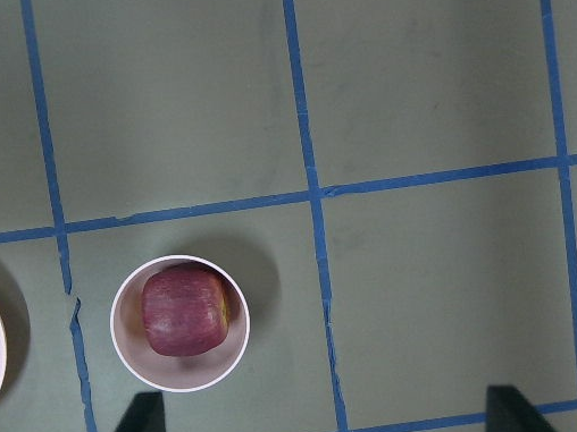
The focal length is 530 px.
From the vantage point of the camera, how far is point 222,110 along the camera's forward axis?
0.49 m

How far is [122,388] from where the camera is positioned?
0.52m

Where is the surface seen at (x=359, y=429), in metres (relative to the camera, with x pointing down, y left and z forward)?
(0.212, -0.070, 0.527)

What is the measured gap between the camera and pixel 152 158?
19.59 inches

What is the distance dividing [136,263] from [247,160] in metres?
0.15

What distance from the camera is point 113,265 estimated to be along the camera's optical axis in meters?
0.51

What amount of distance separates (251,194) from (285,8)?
17.5 centimetres

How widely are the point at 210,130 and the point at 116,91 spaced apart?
95 mm

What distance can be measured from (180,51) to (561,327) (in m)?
0.45

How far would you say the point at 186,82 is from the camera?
49.1 cm

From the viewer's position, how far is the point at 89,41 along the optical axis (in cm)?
48.5

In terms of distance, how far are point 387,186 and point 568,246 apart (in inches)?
7.27

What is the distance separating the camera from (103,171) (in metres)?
0.50

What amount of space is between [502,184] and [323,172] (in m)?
0.17

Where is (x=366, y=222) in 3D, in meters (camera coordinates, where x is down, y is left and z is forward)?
(0.006, -0.074, 0.507)

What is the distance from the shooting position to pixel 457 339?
518mm

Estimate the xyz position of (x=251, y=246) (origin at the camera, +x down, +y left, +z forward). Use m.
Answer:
(0.030, 0.036, 0.509)

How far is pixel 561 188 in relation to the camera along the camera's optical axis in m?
0.51
